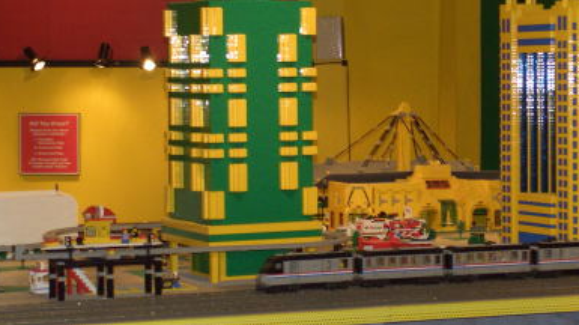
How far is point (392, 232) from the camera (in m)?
5.294
